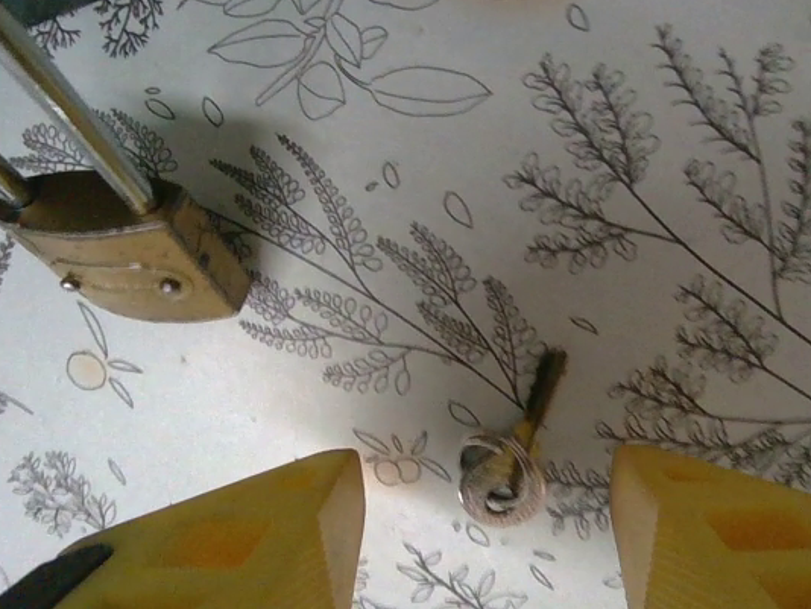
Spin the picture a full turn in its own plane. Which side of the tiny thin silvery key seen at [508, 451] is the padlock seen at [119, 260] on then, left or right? Left.
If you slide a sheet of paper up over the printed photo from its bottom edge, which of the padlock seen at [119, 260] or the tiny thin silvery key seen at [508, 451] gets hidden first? The tiny thin silvery key.
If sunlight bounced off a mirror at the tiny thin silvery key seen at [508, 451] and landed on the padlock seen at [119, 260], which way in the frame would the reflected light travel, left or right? Left.
